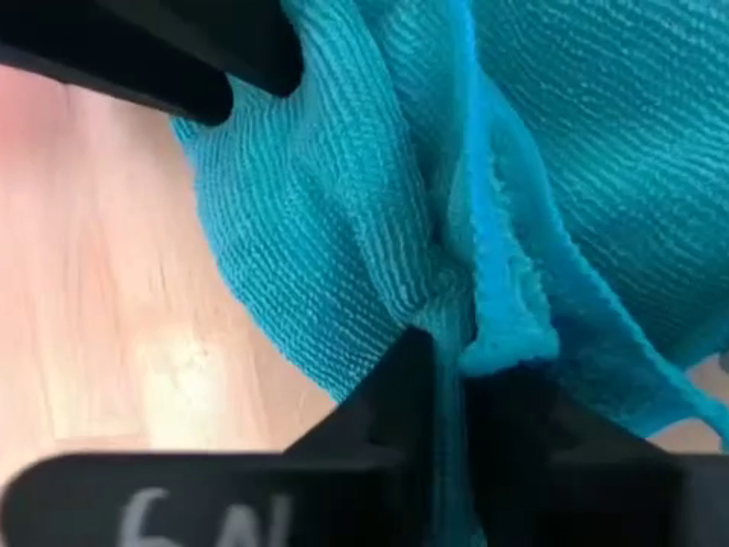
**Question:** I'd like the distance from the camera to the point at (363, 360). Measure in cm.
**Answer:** Around 11.0cm

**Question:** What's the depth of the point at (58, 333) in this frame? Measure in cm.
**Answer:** Around 17.1cm

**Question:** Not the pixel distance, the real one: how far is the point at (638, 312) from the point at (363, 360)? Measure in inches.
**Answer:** Around 2.3in

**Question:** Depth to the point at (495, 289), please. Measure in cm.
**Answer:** Around 8.5cm

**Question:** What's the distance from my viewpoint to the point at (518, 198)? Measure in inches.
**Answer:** Around 3.7in

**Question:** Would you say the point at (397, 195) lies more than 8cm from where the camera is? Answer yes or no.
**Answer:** Yes

